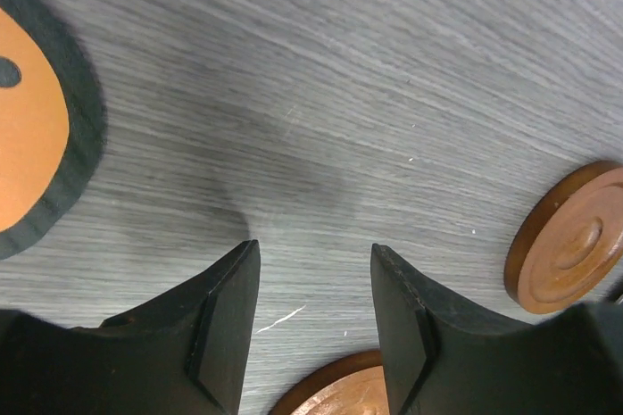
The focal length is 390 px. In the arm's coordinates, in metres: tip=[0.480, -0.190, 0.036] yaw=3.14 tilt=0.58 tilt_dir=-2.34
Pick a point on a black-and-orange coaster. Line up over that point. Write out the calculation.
Black-and-orange coaster: pixel (21, 103)
Where the gripper would land: (297, 231)
Offset right in the image ≈ -0.079 m
Offset up in the image ≈ 0.061 m
Image right, in the arm's axes = (cos(yaw), sin(yaw)) = (cos(3.14), sin(3.14)) = (-1.000, 0.002)
Image up, in the arm's axes = (-sin(yaw), cos(yaw)) = (-0.002, -1.000)
Move = offset right × image right + offset up × image up = -0.079 × (-1.000, 0.002) + 0.061 × (-0.002, -1.000) = (0.079, -0.061) m
Goal = tip + move = (0.480, -0.190) + (0.079, -0.061) = (0.559, -0.251) m
Distance to move = √(0.079² + (-0.061)²) = 0.100 m
Lined up before the move (within 0.02 m)? 0.100 ≥ 0.02, so no
